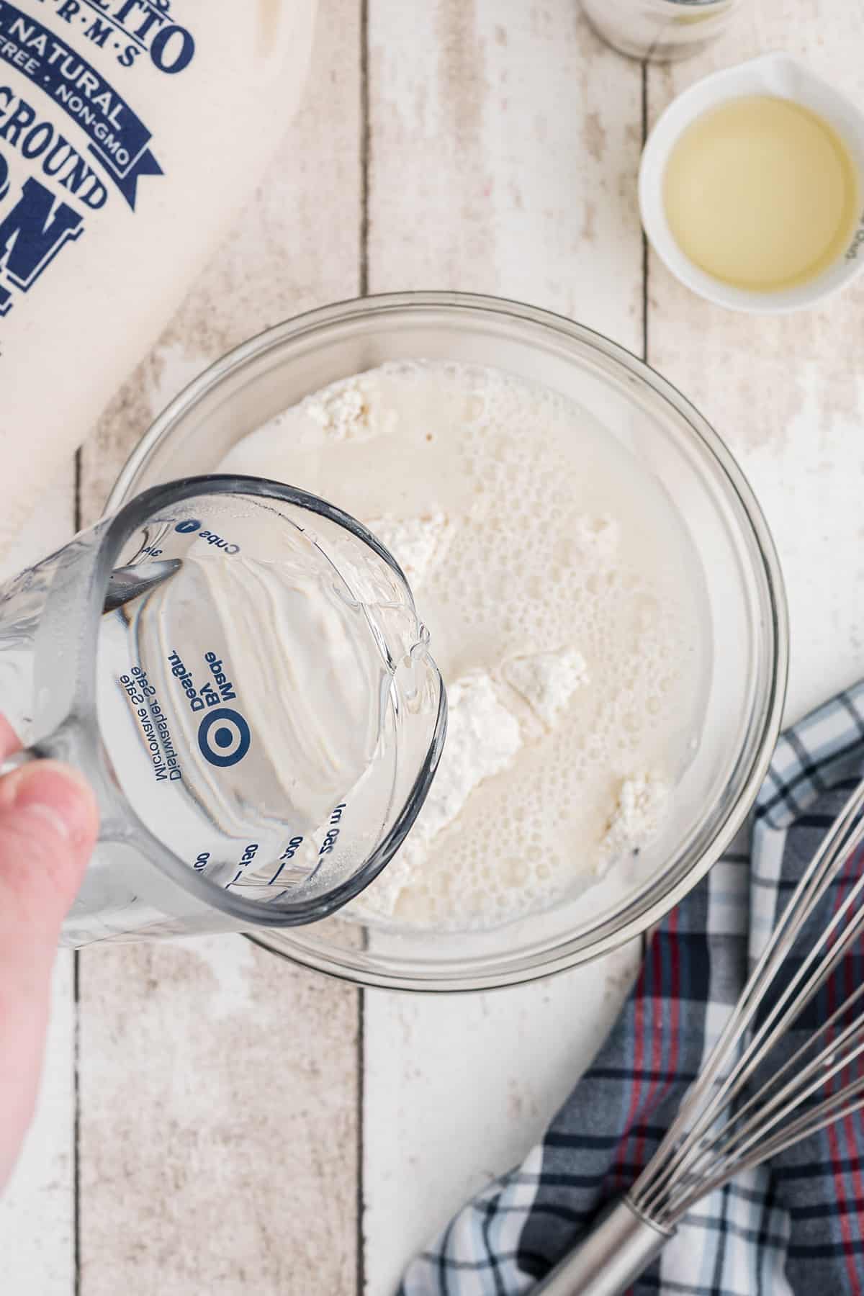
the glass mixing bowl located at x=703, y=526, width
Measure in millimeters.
Around 215 mm across.

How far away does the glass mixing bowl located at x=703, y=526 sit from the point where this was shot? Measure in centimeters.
That's 59.7 cm.

